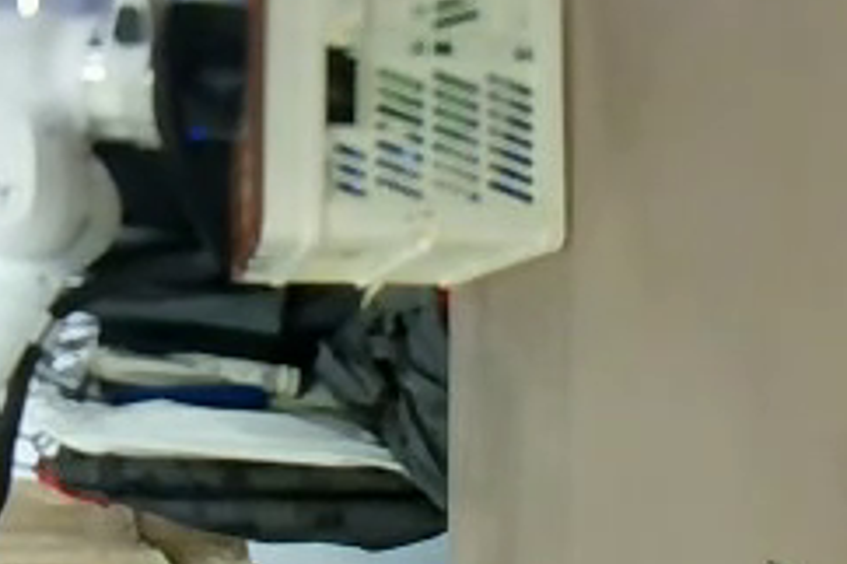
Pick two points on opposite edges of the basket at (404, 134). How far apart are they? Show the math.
True size: about 20.4 cm
Edge pixels: (250, 72), (562, 82)
Apparent size = sqrt((562 - 250)^2 + (82 - 72)^2) = 312 px
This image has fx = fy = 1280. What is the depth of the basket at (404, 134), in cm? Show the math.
Distance from the camera = focal length * true size / apparent size = 1280 * 20.4 / 312 = 83.7 cm
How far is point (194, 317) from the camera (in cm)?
205.9
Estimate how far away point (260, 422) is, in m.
2.07
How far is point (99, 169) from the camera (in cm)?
91.1
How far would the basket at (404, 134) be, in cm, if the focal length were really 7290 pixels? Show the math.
Distance from the camera = focal length * true size / apparent size = 7290 * 20.4 / 312 = 476.7 cm
